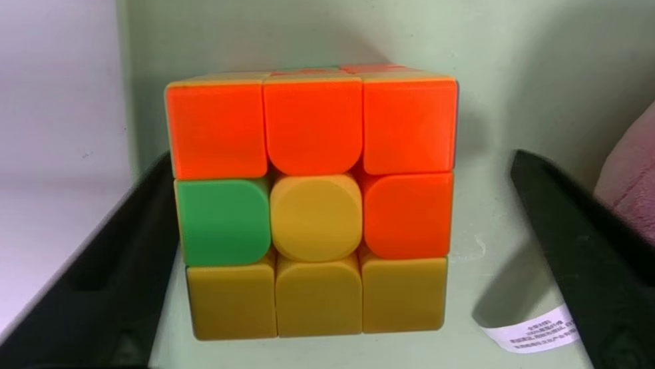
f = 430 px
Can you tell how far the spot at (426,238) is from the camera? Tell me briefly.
The depth of the spot at (426,238) is 9.1 centimeters.
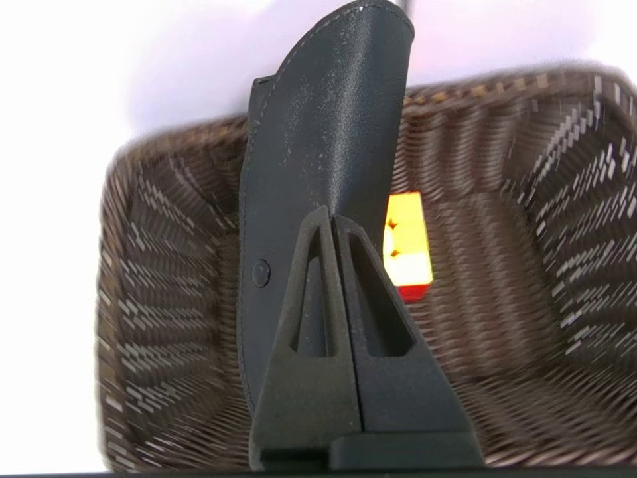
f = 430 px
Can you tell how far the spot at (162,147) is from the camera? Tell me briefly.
The depth of the spot at (162,147) is 25.3 centimeters.
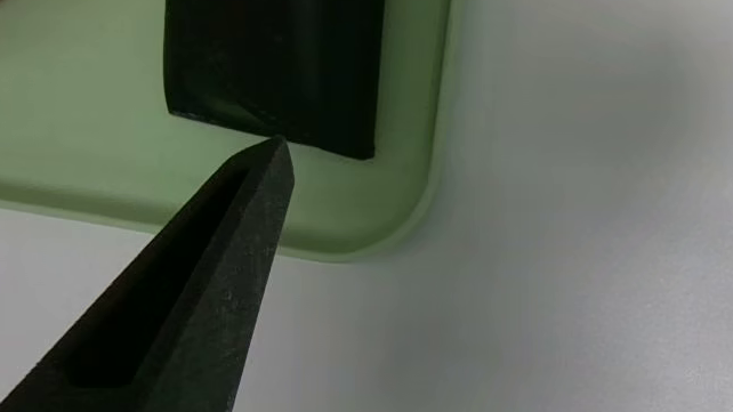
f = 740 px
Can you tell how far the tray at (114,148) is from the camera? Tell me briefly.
The depth of the tray at (114,148) is 27.1 centimeters.
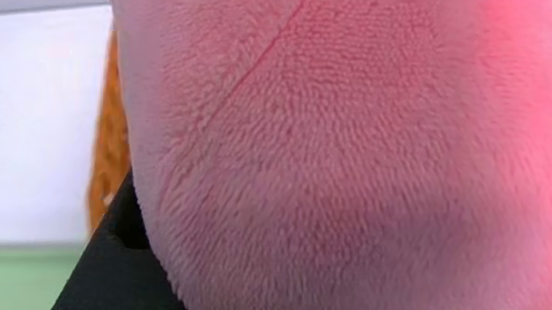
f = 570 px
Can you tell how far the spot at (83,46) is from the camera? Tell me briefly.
The depth of the spot at (83,46) is 37.5 centimeters.
